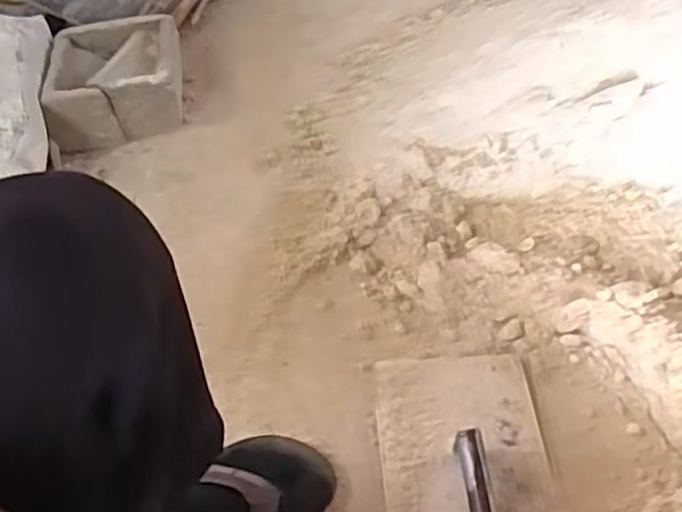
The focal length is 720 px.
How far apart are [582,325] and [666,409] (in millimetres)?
114

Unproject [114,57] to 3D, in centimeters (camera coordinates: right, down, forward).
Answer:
(-34.4, -30.2, 105.2)

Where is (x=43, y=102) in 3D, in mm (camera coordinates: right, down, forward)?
(-412, -213, 951)

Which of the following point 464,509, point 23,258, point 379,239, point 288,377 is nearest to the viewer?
point 23,258

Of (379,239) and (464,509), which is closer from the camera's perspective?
(464,509)

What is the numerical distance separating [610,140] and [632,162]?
0.038 meters

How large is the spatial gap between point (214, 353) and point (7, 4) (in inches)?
30.26

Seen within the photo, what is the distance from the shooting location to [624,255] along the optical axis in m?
0.861

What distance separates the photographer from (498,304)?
33.72 inches

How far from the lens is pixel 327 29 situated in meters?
1.206

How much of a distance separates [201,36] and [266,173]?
0.331 m

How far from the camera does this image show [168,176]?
3.249 ft

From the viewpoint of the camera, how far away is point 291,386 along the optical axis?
0.813m

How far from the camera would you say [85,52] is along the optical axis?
3.455 ft

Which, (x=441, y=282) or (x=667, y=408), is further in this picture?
(x=441, y=282)

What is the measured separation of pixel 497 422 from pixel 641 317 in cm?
18.6

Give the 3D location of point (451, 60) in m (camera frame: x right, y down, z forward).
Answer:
(0.152, -0.273, 1.008)

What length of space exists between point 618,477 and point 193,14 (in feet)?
3.030

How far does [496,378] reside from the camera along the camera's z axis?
32.12 inches

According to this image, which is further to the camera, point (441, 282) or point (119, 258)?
point (441, 282)

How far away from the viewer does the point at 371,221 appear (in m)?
0.917

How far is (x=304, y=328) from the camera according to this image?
853mm

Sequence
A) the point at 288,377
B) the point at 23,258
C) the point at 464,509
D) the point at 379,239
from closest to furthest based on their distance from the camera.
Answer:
the point at 23,258, the point at 464,509, the point at 288,377, the point at 379,239
